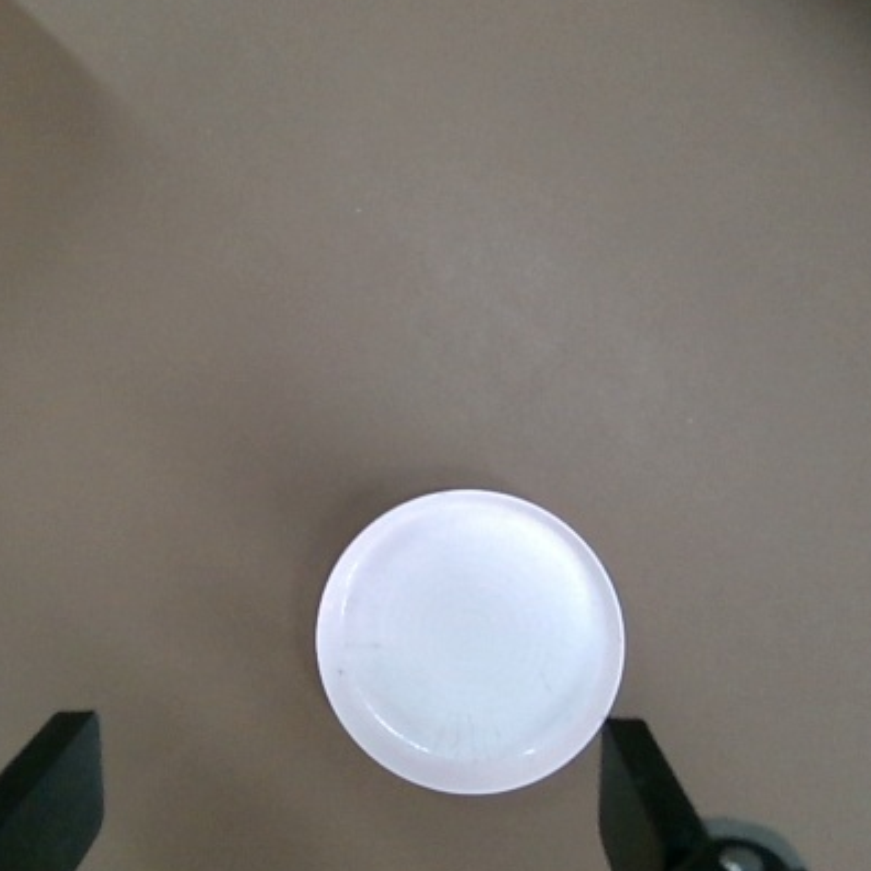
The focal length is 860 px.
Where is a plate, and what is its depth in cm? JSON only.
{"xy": [470, 633], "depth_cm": 52.3}
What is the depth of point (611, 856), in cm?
14.0
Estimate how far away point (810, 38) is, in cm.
50.3
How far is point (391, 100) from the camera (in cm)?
52.4
